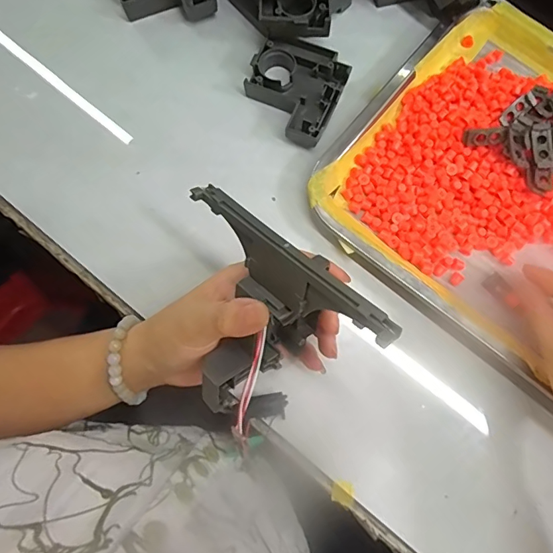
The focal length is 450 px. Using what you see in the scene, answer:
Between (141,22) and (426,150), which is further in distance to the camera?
(141,22)

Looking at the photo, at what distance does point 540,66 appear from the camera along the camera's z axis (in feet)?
1.195

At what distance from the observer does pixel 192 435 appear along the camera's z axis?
33.9 cm

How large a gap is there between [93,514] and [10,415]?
0.359ft

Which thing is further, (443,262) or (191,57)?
(191,57)

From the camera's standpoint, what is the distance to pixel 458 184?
0.338 metres

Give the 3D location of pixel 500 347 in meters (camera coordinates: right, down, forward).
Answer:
(0.157, 0.048, 0.308)

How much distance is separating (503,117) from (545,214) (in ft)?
0.273

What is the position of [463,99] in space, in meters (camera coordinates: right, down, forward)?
(0.154, -0.146, 0.349)

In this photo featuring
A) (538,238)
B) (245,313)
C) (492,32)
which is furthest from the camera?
(492,32)

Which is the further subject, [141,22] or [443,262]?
[141,22]

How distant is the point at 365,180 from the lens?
34.8cm

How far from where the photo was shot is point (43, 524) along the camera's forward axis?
0.715 feet

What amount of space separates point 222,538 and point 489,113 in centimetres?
34.6

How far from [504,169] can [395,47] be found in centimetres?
15.0

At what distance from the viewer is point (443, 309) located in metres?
0.316

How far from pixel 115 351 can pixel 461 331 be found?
9.12 inches

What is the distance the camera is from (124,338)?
300mm

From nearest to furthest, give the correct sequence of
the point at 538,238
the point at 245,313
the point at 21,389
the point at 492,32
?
the point at 245,313 < the point at 21,389 < the point at 538,238 < the point at 492,32

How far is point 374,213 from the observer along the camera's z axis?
34.2cm

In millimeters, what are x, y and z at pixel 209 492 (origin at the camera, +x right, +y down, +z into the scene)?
(-38, 127, 285)

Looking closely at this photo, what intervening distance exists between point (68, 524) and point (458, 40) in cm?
43.7

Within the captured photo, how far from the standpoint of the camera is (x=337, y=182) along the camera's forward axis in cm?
34.6
